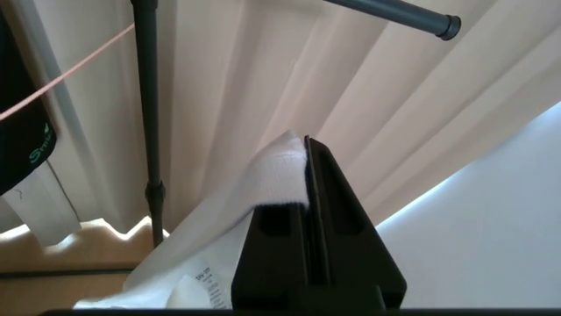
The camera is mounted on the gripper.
[request] I want to know how far the spot at pixel (260, 66) is from the camera. [inches] Leave out the unit.
[reply] 25.0
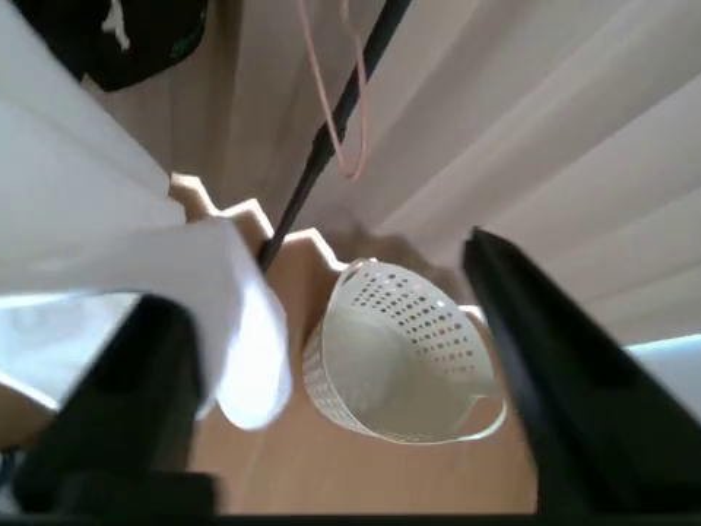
[request] I want to know how far the spot at pixel (313, 496) is from the camera. [inches] Leave out the unit.
[reply] 46.6
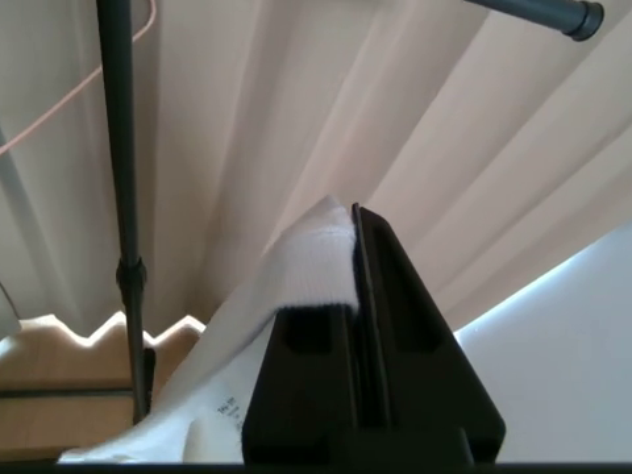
[request] I want to know how far the spot at pixel (377, 98) is from the camera. [inches] Leave out the unit.
[reply] 26.3
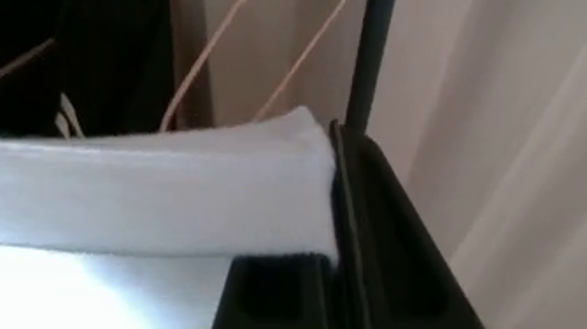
[request] I want to know how far the spot at pixel (482, 123) is from the camera. [inches] Leave out the unit.
[reply] 31.9
